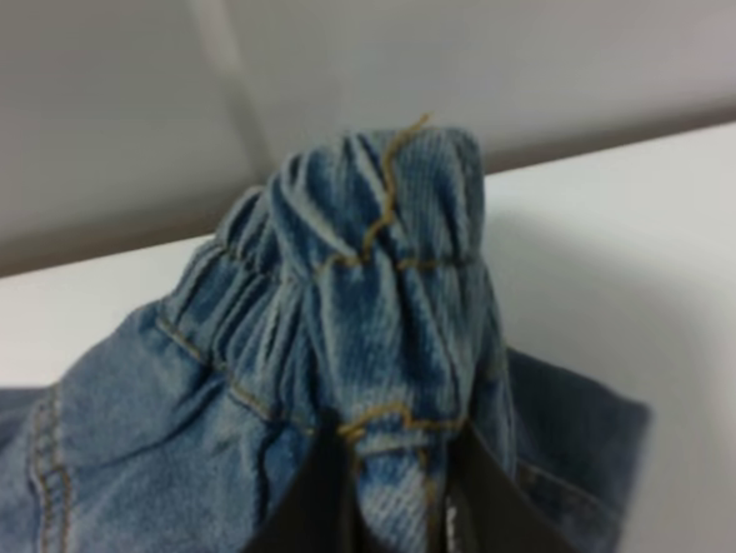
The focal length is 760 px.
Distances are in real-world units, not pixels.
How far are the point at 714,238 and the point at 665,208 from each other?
20 millimetres

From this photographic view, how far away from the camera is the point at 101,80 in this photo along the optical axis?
0.240 m

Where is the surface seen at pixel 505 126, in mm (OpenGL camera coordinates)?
(52, 57, -290)

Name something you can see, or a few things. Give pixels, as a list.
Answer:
- gathered waistband (372,272)

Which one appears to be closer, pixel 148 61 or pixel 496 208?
pixel 148 61

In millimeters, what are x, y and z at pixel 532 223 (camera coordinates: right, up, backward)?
(63, 20, -291)

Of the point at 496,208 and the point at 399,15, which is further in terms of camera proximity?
the point at 496,208

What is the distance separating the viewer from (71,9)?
21.5 cm

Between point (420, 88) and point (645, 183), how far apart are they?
98 mm

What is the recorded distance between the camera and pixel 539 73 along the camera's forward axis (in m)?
0.271

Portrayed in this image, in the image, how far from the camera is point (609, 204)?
11.55 inches

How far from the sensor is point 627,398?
26.9 centimetres

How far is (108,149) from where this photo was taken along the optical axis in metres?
0.267

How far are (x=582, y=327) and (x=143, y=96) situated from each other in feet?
0.565

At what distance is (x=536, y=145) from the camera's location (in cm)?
30.6

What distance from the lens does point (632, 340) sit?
0.275 m

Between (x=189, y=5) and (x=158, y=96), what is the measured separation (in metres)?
0.040
